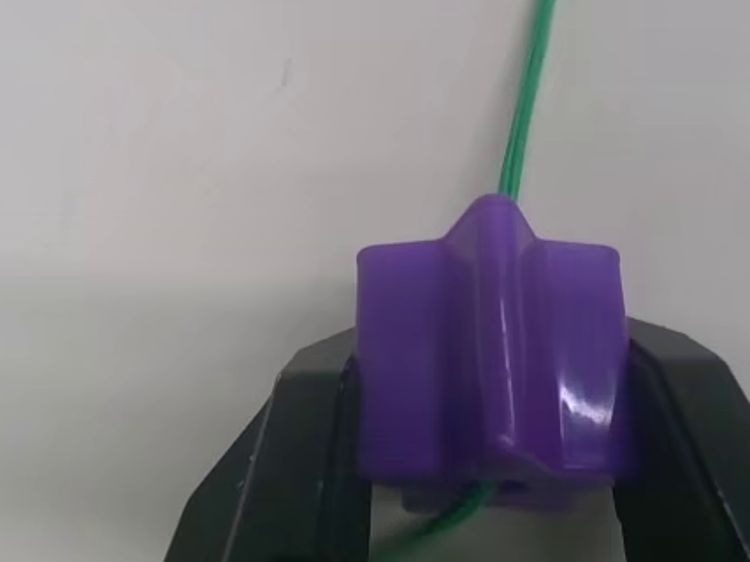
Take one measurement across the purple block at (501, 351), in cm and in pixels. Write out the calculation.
Actual size ≈ 3.0 cm
Endpoints: (357, 356), (625, 348)
Size in pixels = √((625 - 357)² + (356 - 348)²) = 268 px
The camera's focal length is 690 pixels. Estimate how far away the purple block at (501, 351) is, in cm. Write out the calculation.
Distance = focal length × actual size / size in pixels = 690 × 3.0 / 268 = 7.7 cm
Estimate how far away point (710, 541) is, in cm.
6.1
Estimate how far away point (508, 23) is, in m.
0.108
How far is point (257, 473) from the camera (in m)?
0.065
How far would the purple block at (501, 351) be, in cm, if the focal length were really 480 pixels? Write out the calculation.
Distance = focal length × actual size / size in pixels = 480 × 3.0 / 268 = 5.4 cm
